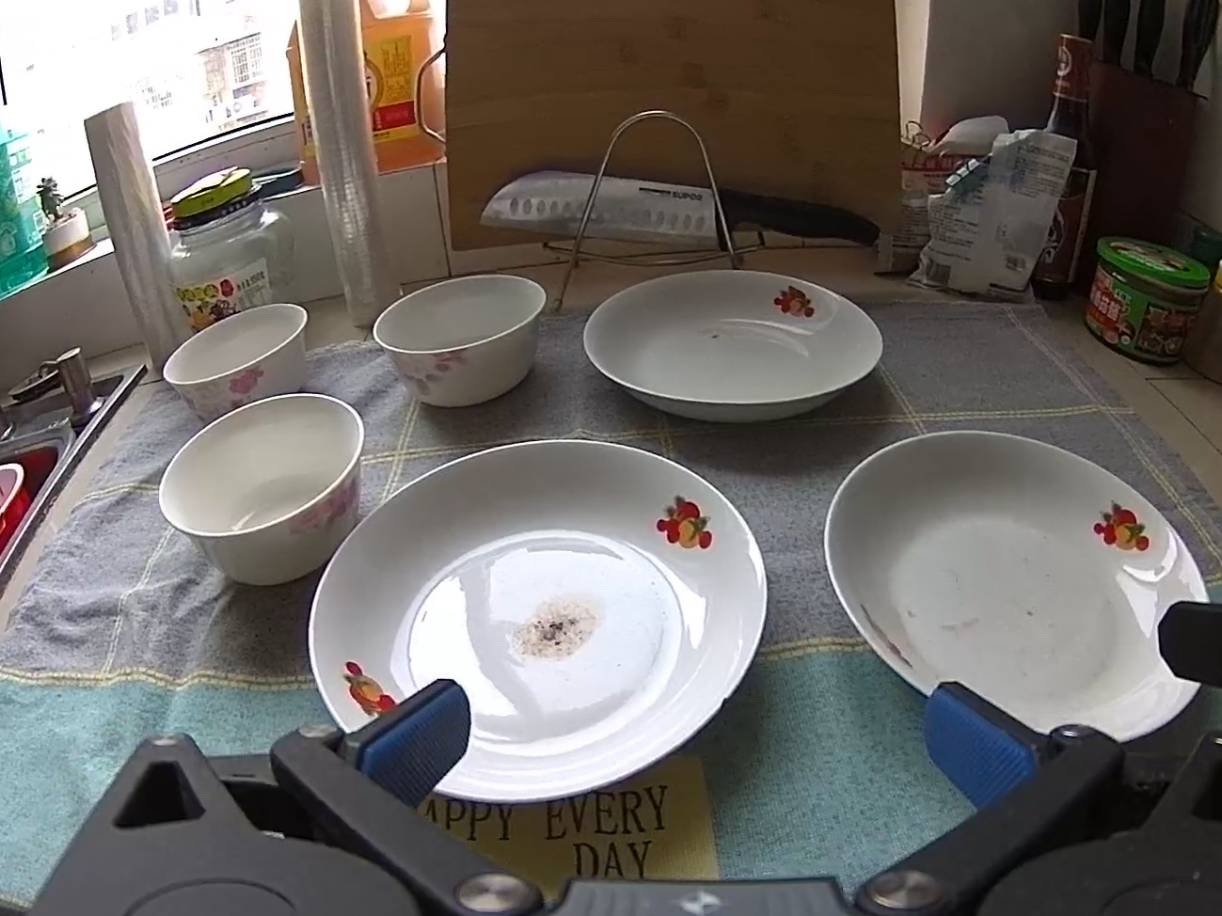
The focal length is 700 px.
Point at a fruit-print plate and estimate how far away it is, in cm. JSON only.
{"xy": [584, 583], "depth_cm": 29.8}
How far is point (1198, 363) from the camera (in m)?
0.474
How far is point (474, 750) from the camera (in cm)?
23.6
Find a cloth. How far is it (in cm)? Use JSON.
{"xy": [130, 638], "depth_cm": 26.3}
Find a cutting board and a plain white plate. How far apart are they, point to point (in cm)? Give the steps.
Cutting board: at (767, 43), depth ≈ 44.7 cm
Plain white plate: at (699, 345), depth ≈ 45.6 cm
Offset in the image plane ≈ 25.5 cm
Depth offset = 45.6 − 44.7 = 0.9 cm
Straight-line distance = √(offset in the image plane² + depth offset²) = √(25.5² + 0.9²) = 25.5 cm
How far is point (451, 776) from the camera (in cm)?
20.9
